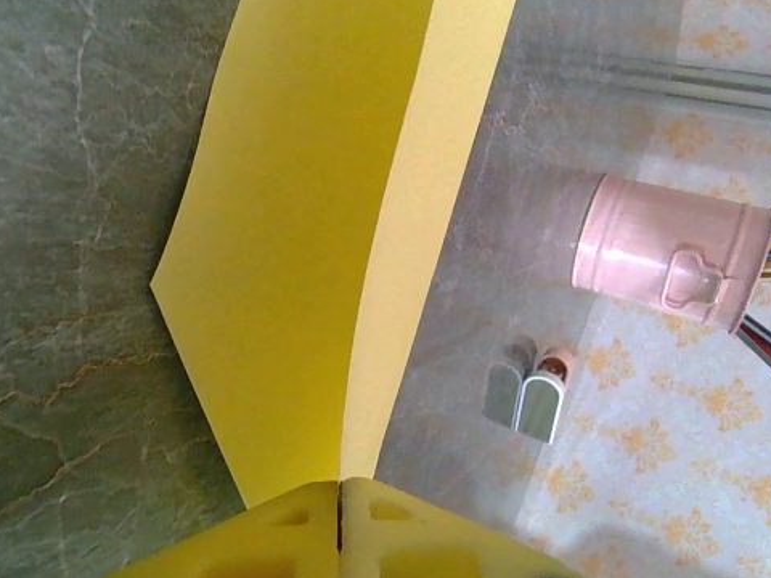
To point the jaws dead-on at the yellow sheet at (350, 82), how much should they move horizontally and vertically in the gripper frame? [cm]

left by 0.1, up by 5.5

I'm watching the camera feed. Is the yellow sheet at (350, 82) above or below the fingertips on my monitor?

above

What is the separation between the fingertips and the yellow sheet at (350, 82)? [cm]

6.9

